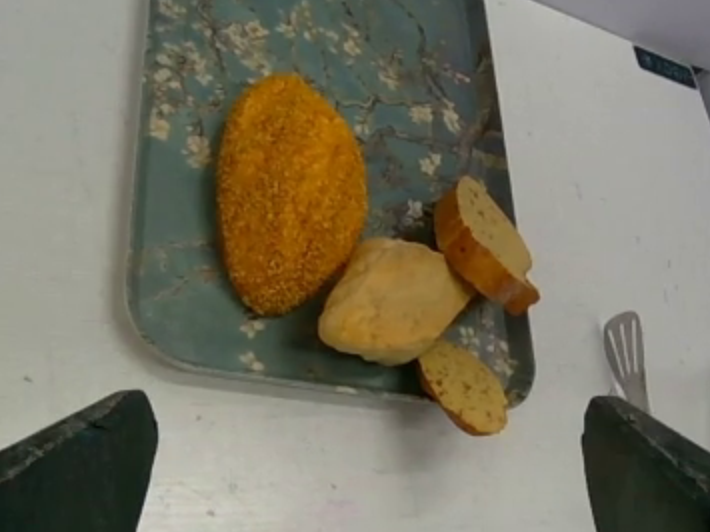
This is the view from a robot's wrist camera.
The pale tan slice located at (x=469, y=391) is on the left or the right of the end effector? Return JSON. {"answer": "right"}
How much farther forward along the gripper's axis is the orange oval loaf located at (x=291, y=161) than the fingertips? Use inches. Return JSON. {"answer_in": 11.9}
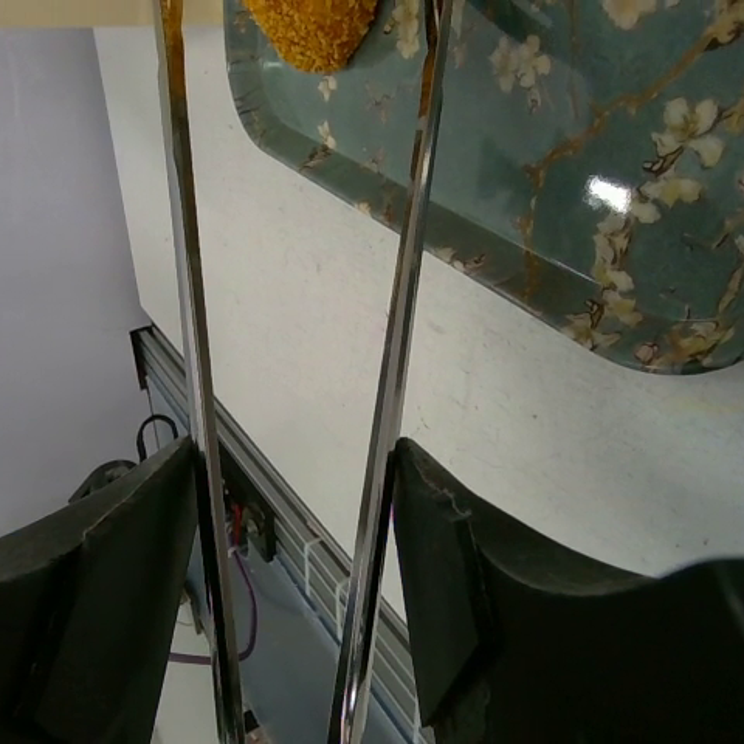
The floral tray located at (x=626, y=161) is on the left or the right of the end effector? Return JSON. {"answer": "right"}
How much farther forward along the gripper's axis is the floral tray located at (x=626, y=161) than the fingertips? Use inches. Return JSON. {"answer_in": 3.0}
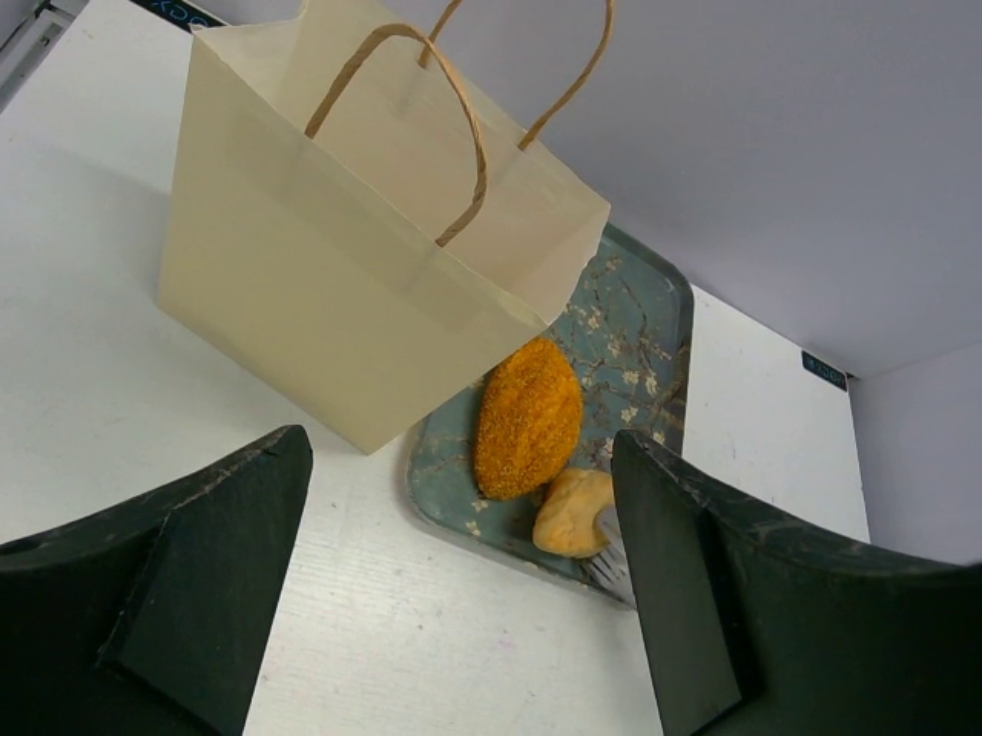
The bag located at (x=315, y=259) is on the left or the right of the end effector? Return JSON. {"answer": "left"}
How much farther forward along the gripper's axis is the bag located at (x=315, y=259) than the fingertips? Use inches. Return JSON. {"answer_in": 7.3}
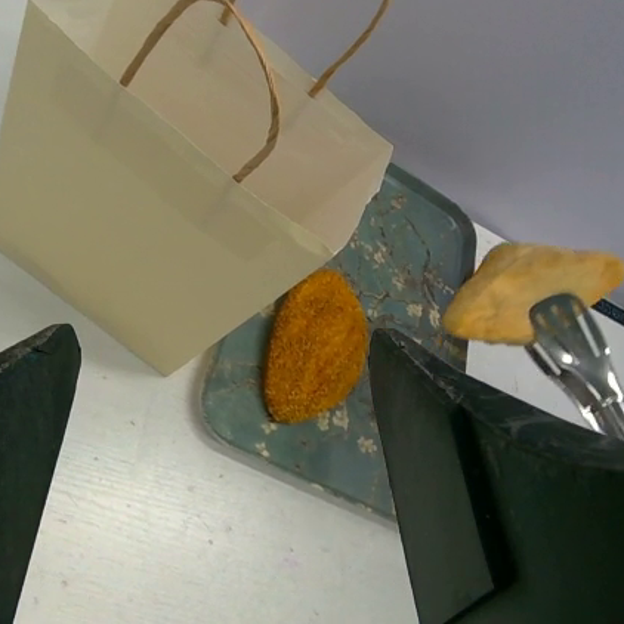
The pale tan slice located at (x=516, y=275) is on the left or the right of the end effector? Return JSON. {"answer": "right"}
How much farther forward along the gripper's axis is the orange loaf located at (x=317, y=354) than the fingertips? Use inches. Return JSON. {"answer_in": 8.3}
